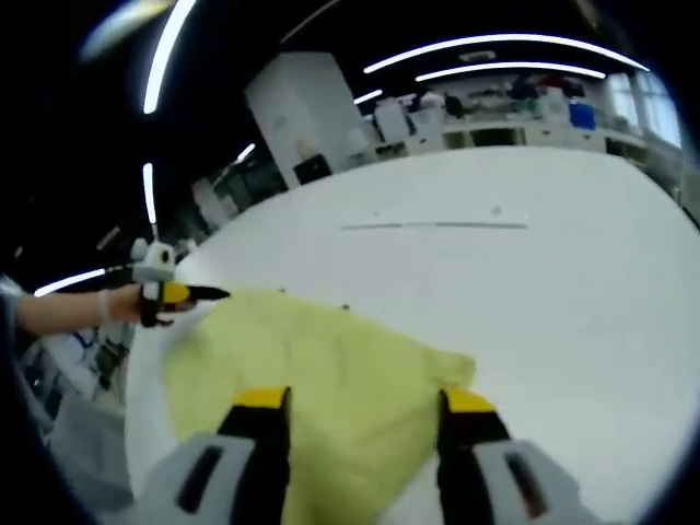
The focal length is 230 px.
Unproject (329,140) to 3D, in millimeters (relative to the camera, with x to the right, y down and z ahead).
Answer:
(-377, -1719, 2406)

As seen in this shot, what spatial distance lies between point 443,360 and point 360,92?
530.1 cm

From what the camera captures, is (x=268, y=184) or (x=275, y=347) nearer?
(x=275, y=347)

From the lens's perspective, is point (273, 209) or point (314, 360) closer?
point (314, 360)

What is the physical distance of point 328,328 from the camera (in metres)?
0.199

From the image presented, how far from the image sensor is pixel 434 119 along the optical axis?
5.651ft

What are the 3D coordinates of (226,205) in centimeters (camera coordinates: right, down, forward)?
(-315.9, -180.3, 455.0)

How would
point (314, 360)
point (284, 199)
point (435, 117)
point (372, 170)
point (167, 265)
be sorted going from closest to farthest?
point (314, 360)
point (167, 265)
point (372, 170)
point (284, 199)
point (435, 117)

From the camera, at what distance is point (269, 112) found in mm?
2270

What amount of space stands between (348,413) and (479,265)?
0.172 m

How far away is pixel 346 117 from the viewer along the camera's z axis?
2522mm

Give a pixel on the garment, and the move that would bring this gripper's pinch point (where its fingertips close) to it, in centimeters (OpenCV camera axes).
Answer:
(295, 361), offset (-6.6, 1.2, 5.3)

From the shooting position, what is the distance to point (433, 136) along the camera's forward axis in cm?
175.9

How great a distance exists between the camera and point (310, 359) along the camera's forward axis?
6.96 inches

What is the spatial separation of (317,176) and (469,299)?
105.54 inches

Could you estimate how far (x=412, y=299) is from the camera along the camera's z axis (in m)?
0.198

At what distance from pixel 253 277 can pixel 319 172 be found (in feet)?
7.982

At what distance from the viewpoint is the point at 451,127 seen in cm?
170.5
